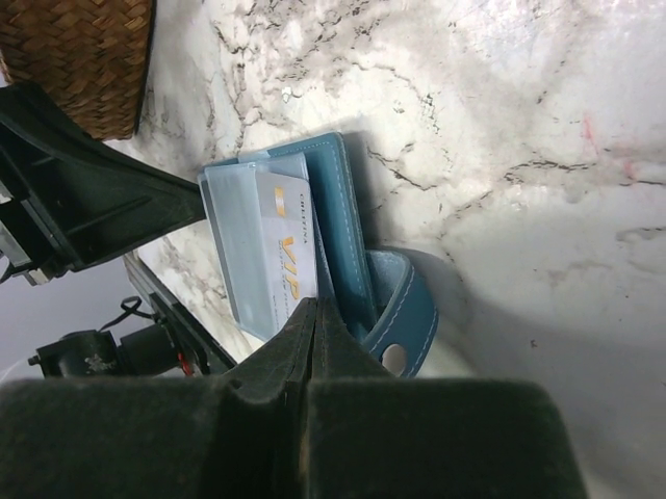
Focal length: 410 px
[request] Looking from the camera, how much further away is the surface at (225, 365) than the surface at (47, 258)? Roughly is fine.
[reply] 18 cm
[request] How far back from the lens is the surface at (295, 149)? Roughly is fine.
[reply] 15 cm
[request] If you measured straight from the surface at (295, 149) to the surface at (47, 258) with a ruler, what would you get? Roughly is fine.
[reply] 17 cm
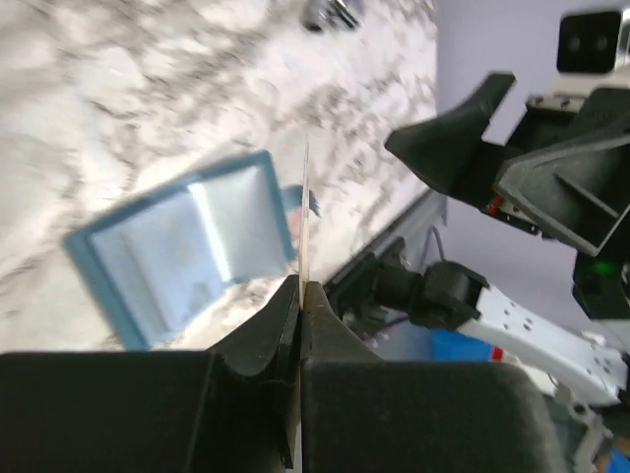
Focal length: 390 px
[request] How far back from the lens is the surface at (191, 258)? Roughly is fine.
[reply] 28 cm
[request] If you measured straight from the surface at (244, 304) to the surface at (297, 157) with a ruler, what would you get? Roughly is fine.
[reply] 15 cm
